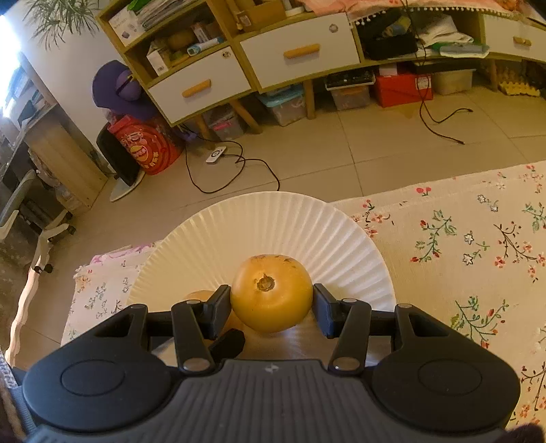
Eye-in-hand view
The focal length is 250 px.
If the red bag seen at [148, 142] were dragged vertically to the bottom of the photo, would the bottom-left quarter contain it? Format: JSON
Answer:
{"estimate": "yes"}
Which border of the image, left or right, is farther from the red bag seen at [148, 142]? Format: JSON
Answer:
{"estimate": "right"}
